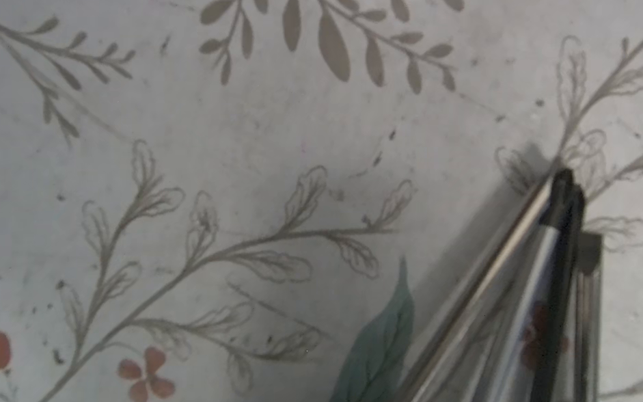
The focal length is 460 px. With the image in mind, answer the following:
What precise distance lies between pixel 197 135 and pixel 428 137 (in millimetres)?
51

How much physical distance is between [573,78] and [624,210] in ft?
0.098

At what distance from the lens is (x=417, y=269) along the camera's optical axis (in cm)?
10.2

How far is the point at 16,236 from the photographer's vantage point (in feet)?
0.343

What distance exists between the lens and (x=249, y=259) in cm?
10.3

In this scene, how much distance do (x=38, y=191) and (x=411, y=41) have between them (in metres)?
0.088

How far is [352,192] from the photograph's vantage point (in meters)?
0.102

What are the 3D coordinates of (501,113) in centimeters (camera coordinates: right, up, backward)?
(4.0, 1.8, -10.0)

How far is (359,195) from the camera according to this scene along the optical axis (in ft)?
0.334

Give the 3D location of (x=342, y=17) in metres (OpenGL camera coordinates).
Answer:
(0.005, 0.038, -0.100)

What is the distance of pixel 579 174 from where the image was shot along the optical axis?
10.0cm

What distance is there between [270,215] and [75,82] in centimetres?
5.0

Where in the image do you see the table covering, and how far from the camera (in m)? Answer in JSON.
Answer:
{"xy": [109, 59], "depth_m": 0.102}

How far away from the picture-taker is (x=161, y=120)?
102 mm

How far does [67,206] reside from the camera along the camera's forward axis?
0.104 meters
